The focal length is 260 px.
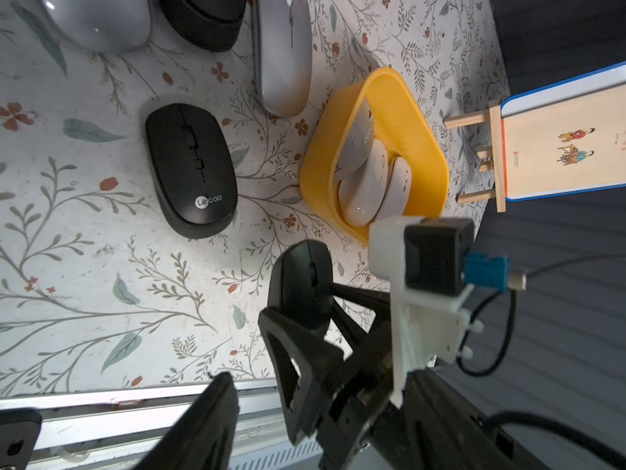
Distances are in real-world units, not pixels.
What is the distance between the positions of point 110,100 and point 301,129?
0.162 m

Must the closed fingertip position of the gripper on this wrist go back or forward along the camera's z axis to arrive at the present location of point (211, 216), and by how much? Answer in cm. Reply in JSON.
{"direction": "forward", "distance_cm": 11.5}

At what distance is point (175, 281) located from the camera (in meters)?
0.230

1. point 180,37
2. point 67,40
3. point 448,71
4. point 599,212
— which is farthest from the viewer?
point 599,212

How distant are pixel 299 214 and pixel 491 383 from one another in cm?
68.0

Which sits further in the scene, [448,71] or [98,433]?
[448,71]

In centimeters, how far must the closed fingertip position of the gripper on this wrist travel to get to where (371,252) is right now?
7.1

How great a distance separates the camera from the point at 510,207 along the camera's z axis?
0.728 meters

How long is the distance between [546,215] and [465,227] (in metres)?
0.767

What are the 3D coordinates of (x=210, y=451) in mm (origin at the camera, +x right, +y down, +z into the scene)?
(-29, 58, 76)

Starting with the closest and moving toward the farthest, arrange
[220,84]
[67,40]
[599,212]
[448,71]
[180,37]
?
[67,40], [180,37], [220,84], [448,71], [599,212]

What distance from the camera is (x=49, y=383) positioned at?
7.41 inches

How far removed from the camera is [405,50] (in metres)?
0.366

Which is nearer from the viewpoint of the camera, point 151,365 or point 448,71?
point 151,365

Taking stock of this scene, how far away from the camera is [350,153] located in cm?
28.2

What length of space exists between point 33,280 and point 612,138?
0.694m

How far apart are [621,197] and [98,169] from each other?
0.940 m

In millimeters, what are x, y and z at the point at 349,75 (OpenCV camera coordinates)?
(44, -177, 311)

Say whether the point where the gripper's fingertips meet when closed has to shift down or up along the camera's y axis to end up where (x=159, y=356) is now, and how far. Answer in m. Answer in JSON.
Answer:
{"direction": "down", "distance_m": 0.049}

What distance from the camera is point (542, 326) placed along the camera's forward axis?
0.612 meters

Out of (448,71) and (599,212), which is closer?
(448,71)

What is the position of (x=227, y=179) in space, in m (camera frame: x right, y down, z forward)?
(-0.069, -0.042, 0.214)

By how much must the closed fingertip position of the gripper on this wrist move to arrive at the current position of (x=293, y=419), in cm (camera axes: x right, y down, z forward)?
(-1.3, 5.0, 5.9)

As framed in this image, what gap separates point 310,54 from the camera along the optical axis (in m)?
0.247

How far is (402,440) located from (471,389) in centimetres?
70.2

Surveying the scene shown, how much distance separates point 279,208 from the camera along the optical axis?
0.285 metres

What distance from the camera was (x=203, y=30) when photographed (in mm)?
188
